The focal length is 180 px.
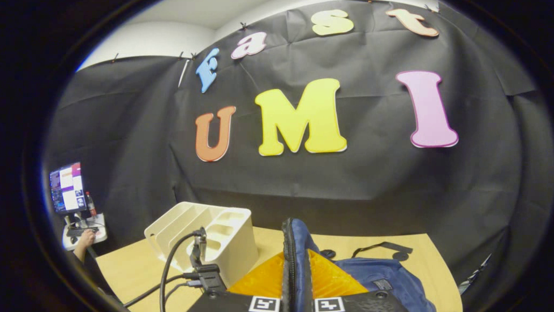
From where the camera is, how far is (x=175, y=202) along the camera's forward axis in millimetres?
926

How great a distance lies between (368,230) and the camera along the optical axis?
0.512 metres

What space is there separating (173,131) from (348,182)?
102.2 centimetres

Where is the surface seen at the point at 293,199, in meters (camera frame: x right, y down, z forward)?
(0.061, 0.177, 0.622)

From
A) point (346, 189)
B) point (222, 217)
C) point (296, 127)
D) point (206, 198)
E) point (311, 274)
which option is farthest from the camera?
point (206, 198)

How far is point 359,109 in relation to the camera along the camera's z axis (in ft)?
1.690

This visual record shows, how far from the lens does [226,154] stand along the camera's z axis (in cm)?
80.5

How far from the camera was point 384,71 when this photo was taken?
1.533ft

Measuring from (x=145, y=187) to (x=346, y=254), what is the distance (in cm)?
109.6

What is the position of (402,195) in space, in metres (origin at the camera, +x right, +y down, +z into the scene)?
(0.391, 0.125, 0.442)

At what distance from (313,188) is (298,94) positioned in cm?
40.2

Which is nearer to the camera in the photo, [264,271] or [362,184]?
[264,271]

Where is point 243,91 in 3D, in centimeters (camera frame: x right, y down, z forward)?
(-16.3, -35.5, 78.9)

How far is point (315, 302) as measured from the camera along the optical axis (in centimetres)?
4.9

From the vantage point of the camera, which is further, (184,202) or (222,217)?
(184,202)

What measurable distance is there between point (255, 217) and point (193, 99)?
32.54 inches

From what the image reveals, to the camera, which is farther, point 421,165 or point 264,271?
point 421,165

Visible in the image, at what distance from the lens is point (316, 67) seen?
0.605 metres

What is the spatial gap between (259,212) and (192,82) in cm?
94.8

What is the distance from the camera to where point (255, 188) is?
71.2 cm

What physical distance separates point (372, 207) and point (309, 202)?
223mm

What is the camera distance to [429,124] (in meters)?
0.372

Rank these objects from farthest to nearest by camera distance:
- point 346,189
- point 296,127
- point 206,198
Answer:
point 206,198
point 296,127
point 346,189
